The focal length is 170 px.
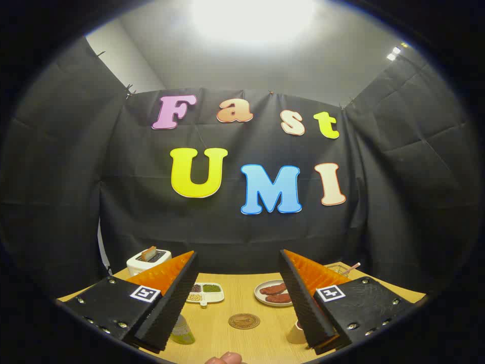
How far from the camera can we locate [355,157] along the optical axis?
3.094ft

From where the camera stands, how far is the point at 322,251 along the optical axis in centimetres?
79.4

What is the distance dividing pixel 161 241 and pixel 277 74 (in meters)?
1.883

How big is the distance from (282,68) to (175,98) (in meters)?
1.099

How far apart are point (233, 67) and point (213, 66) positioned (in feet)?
0.681

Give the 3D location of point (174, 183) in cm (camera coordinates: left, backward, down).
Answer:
(35.2, -81.0, 0.8)

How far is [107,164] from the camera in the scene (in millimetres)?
778

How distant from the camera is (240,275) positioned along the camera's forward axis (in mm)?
653

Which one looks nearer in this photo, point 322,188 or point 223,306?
point 223,306

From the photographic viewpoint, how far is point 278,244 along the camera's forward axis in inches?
31.02

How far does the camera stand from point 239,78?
4.633 feet

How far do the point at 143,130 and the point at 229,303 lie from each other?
1.118 m

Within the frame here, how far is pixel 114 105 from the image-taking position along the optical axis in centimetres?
80.1

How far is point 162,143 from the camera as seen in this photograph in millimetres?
863

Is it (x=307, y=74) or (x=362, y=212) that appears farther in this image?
(x=307, y=74)

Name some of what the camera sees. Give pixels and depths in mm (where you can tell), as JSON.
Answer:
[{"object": "pale cup", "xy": [297, 334]}, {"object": "bottle", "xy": [183, 331]}, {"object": "white toaster", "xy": [148, 258], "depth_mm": 457}, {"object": "round brown coaster", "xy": [244, 320]}, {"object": "wire basket", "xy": [341, 268]}]

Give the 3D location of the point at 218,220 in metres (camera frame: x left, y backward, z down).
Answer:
(0.118, -0.791, 0.212)
